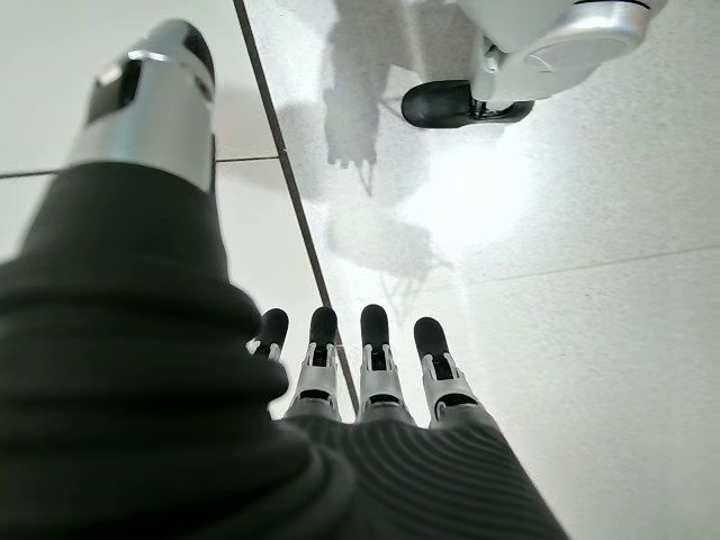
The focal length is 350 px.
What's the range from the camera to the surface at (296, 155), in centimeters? Approx. 60.4 centimeters.
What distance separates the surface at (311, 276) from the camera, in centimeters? Approx. 58.9 centimeters.
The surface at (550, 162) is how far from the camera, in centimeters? Approx. 54.1 centimeters.
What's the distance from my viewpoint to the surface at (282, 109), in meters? Approx. 0.591 meters.
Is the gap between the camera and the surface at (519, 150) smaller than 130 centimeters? Yes.
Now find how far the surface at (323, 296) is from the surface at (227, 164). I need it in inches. Approx. 12.1 inches.
